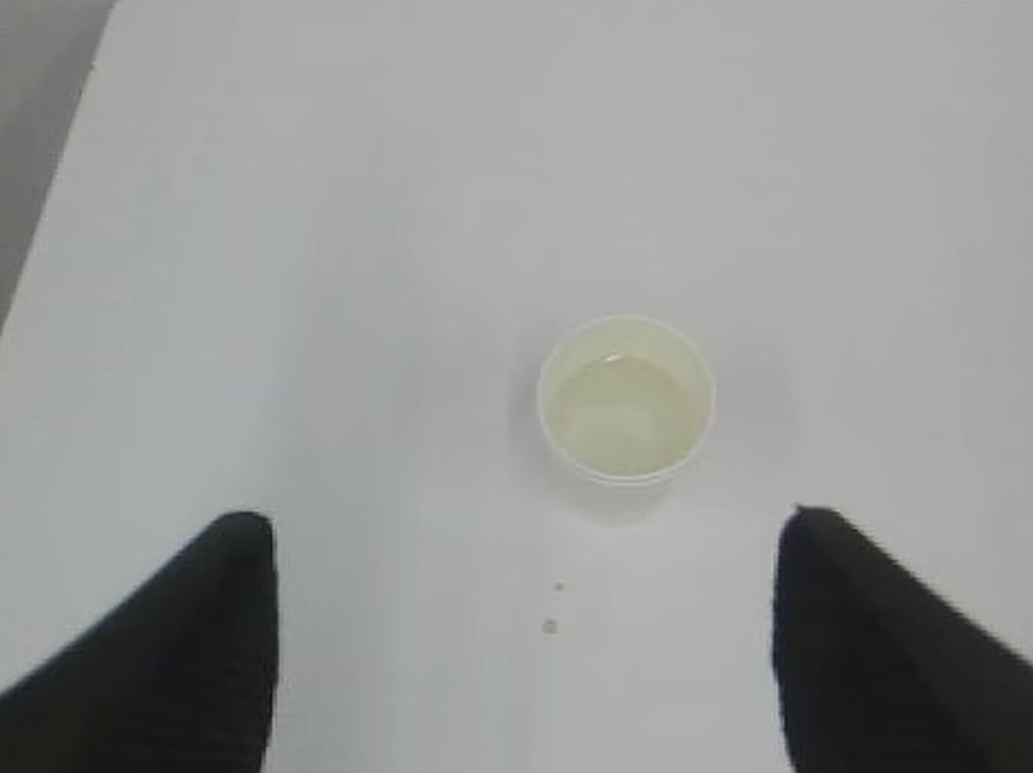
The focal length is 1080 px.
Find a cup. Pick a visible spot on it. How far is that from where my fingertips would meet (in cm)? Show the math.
Where the fingertips would meet: pixel (526, 591), depth ≈ 12.0 cm
Cup: pixel (627, 416), depth ≈ 51.1 cm
Forward = object depth − fingertip depth = 51.1 − 12.0 = 39.1 cm
Right of the fingertips ≈ 5.5 cm
Down from the fingertips ≈ 2.0 cm
Straight-line distance = √(forward² + right² + down²) = √(39.1² + 5.5² + 2.0²) = 39.5 cm
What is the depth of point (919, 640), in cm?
8.9
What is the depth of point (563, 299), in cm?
56.3
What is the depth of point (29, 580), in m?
0.49
